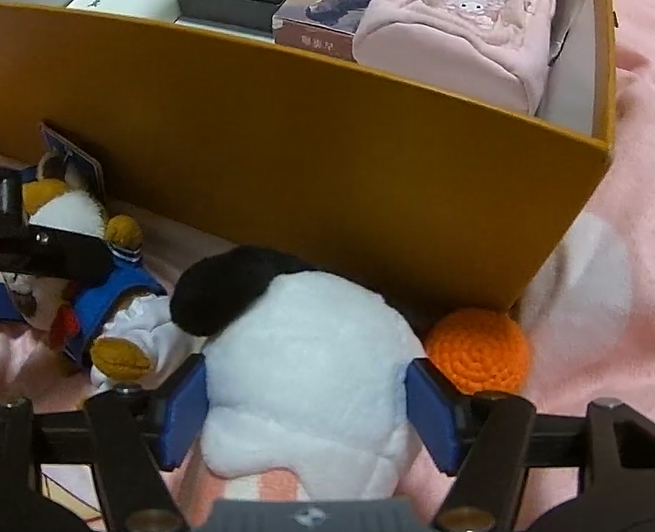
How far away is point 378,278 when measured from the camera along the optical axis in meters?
0.212

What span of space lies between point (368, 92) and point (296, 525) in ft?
0.341

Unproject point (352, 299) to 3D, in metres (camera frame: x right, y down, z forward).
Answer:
(0.007, 0.009, 0.145)

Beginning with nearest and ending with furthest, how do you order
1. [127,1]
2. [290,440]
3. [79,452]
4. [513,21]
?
[79,452] < [290,440] < [513,21] < [127,1]

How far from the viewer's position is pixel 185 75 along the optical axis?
14.9 centimetres

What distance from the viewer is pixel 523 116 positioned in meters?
0.118

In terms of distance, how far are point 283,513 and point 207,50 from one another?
0.122 m

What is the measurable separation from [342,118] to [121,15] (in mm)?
74

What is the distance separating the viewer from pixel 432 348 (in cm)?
19.1

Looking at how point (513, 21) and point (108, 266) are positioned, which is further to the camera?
point (513, 21)

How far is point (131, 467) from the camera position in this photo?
0.227 ft

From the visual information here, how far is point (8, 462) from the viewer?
6.3 centimetres

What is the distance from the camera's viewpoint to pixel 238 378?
0.131 meters

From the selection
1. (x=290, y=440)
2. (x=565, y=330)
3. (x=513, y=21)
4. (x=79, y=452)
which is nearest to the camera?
(x=79, y=452)

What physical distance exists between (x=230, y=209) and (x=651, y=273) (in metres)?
0.164

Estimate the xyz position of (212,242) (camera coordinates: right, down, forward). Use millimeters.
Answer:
(-52, -10, 238)

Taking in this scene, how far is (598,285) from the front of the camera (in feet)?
0.592

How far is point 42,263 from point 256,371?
100 mm

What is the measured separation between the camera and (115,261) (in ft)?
0.652

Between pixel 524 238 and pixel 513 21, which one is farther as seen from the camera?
pixel 513 21

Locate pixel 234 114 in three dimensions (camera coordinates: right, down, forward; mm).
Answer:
(-29, -46, 158)

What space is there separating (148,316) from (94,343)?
0.023 m

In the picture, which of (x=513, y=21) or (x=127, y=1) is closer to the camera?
(x=513, y=21)
